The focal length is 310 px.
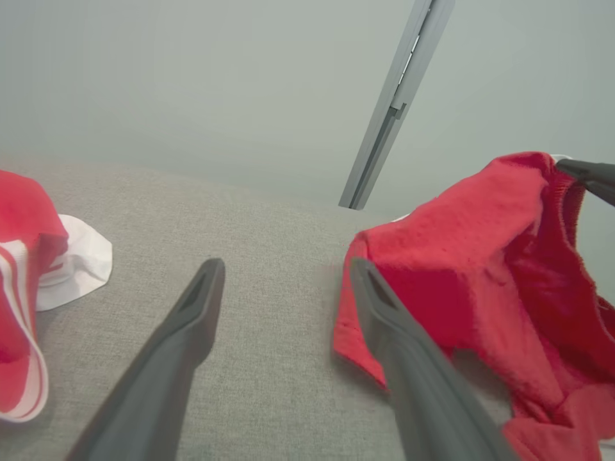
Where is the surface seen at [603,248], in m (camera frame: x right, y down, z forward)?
(0.892, 0.055, 0.953)

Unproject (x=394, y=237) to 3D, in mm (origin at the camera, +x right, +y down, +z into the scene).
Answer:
(61, 5, 223)

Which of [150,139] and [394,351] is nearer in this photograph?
[394,351]

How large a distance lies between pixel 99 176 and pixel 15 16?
0.44 meters

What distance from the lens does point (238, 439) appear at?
15.9 cm

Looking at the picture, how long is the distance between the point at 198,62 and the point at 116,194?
387 millimetres

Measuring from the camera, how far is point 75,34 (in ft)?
1.77

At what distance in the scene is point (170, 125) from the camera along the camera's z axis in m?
0.64

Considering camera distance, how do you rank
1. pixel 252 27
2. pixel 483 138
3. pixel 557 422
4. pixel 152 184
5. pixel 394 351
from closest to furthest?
pixel 394 351, pixel 557 422, pixel 152 184, pixel 252 27, pixel 483 138

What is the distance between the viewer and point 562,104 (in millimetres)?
716

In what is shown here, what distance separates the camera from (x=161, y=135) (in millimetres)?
651

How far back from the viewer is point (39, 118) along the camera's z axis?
601 mm

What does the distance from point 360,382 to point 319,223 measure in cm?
21.7

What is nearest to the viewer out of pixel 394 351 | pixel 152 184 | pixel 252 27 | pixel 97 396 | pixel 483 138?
pixel 394 351

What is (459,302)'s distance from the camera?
20.3cm

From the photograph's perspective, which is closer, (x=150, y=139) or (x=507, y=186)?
(x=507, y=186)

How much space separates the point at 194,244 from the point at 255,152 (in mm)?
454

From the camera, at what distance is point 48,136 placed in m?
0.62

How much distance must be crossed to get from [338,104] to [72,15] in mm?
504

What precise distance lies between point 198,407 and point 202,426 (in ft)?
0.03

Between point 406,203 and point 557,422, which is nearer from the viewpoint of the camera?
point 557,422

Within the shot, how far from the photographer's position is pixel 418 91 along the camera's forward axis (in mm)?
677

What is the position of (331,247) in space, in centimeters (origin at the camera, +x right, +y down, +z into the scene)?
(2.6, 1.8, 34.1)
